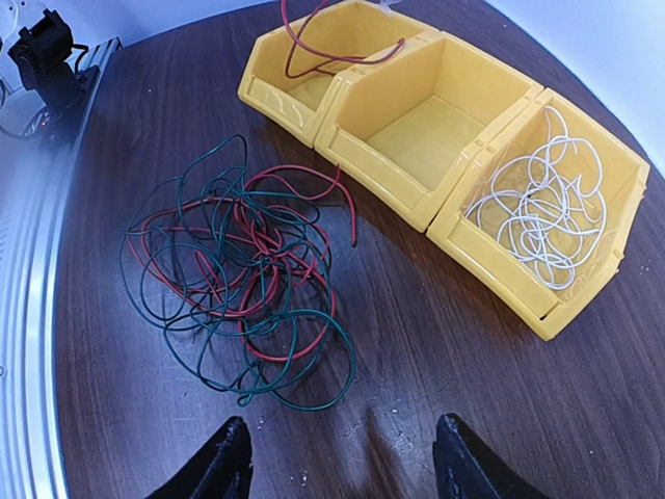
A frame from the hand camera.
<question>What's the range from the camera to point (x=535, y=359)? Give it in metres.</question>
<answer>Around 0.227 m.</answer>
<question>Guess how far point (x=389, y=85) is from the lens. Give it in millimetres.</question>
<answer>Its depth is about 290 mm.</answer>
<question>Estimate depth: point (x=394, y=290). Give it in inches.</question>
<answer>Depth: 10.2 in.</answer>
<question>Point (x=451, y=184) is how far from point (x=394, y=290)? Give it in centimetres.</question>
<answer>It's about 8.8 cm.</answer>
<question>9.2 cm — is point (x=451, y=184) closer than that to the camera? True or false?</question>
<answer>false</answer>
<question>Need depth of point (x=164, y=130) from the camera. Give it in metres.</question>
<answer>I'd estimate 0.358 m.</answer>
